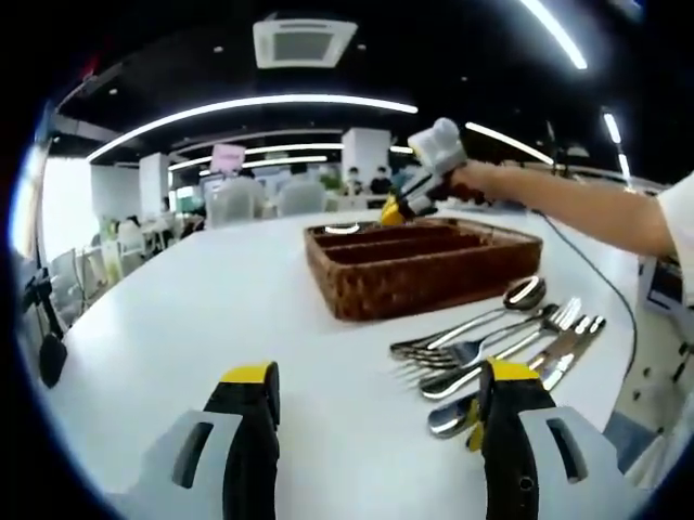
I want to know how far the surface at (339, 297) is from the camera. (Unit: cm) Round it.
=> 20 cm
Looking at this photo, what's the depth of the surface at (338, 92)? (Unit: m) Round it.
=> 2.61 m
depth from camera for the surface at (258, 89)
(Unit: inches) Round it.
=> 87 in
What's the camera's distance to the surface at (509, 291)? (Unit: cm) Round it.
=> 22 cm
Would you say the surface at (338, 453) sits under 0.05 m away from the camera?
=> no
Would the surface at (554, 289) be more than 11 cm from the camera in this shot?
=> yes
